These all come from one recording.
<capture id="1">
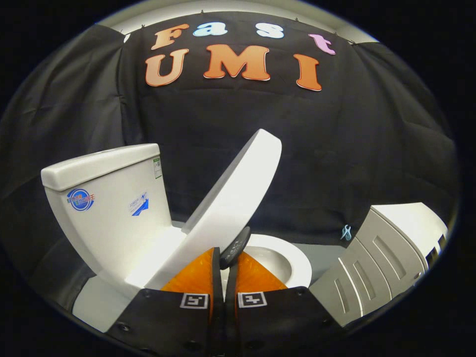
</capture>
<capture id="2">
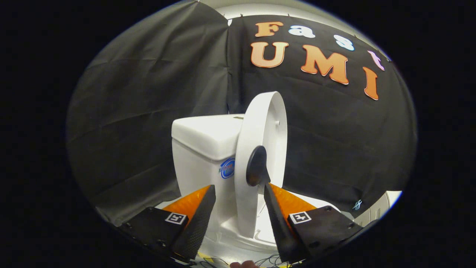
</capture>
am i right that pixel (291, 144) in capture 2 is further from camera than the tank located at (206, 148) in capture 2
Yes.
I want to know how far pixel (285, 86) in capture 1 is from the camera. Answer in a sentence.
The range from the camera to pixel (285, 86) in capture 1 is 80 cm.
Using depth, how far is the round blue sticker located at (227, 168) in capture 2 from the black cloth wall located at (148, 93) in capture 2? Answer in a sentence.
The vector from the round blue sticker located at (227, 168) in capture 2 to the black cloth wall located at (148, 93) in capture 2 has a length of 68 cm.
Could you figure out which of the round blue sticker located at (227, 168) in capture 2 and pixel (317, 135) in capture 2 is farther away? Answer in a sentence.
Of the round blue sticker located at (227, 168) in capture 2 and pixel (317, 135) in capture 2, the more remote from the camera is pixel (317, 135) in capture 2.
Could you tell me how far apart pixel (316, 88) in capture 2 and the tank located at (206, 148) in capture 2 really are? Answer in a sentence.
distance from pixel (316, 88) in capture 2 to the tank located at (206, 148) in capture 2 is roughly 96 cm
